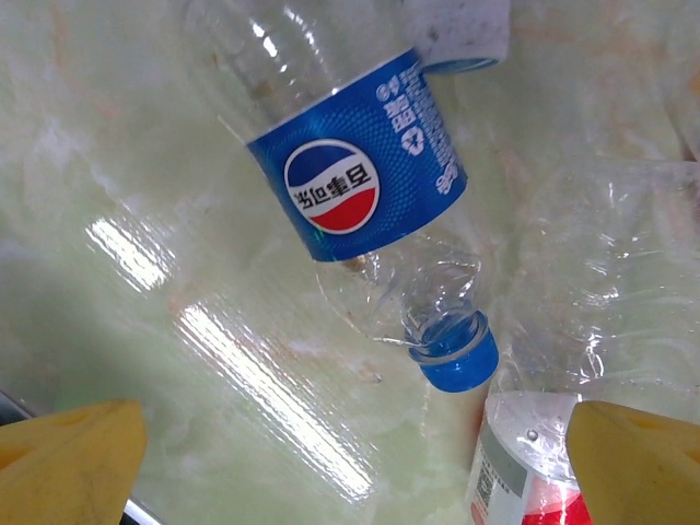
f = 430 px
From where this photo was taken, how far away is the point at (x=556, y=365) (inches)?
Roughly 7.9 inches from the viewpoint.
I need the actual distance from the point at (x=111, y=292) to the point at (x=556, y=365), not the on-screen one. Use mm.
Around 196 millimetres, point to point.
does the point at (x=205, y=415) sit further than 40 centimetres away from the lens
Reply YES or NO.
NO
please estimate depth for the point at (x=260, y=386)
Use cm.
Around 18.3 centimetres.
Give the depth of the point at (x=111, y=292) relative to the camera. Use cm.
Looks like 16.5 centimetres.
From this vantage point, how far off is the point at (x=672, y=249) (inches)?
7.7 inches or so.
